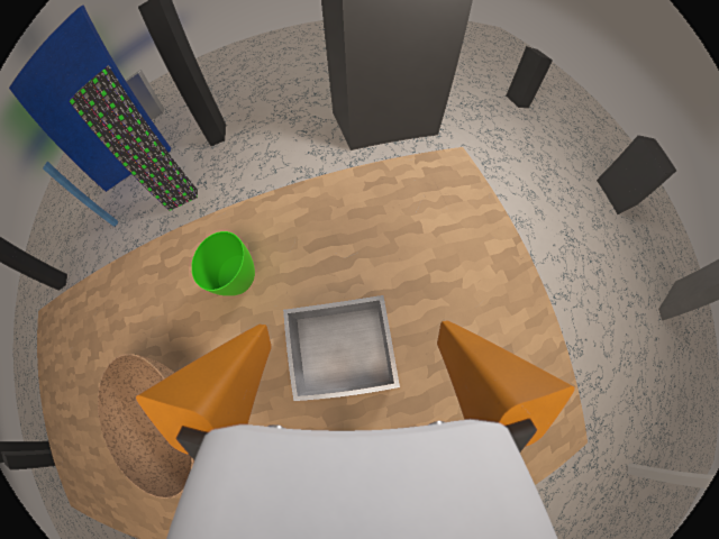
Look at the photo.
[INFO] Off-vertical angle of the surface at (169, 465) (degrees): 36°
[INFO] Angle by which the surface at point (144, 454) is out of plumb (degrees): 29°
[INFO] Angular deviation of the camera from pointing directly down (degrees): 20°
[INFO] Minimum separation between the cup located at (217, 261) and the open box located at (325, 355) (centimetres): 7 centimeters
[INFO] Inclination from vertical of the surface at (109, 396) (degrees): 9°
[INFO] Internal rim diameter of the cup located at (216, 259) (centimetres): 8 centimeters
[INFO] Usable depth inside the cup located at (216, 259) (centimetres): 6 centimeters
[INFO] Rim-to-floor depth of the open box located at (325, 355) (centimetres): 4 centimeters
